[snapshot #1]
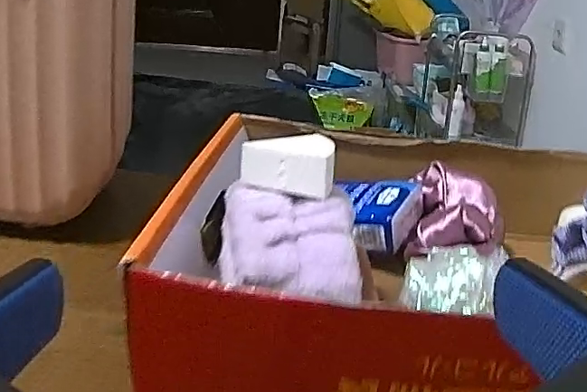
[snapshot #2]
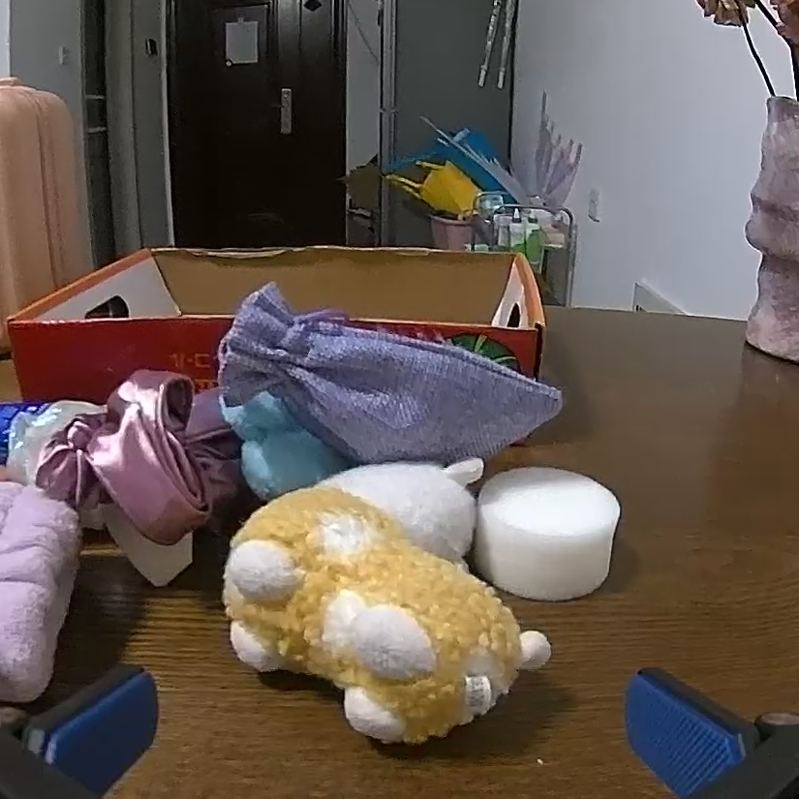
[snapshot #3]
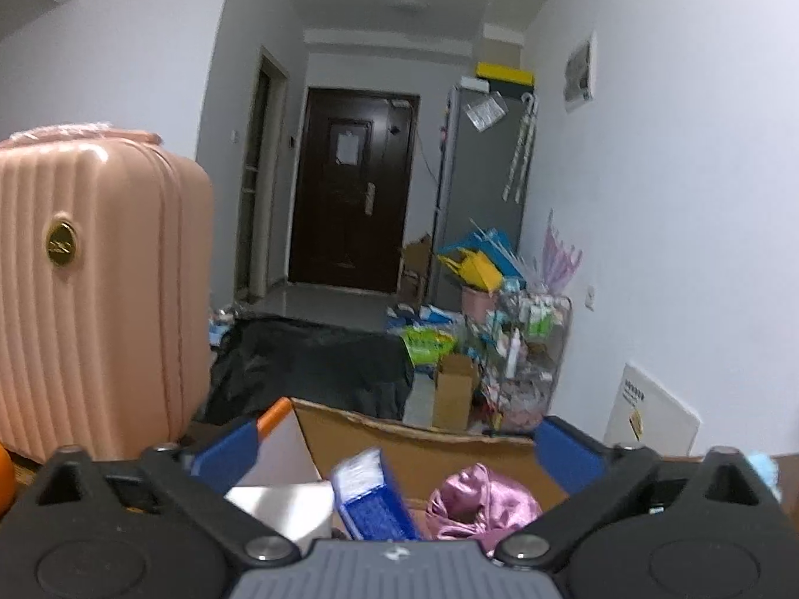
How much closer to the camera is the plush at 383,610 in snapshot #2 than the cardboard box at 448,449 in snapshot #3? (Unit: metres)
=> 0.084
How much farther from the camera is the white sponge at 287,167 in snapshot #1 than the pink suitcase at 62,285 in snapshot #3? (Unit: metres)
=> 0.109
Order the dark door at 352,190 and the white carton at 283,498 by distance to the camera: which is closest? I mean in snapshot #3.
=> white carton
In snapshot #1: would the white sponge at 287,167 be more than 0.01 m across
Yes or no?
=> yes
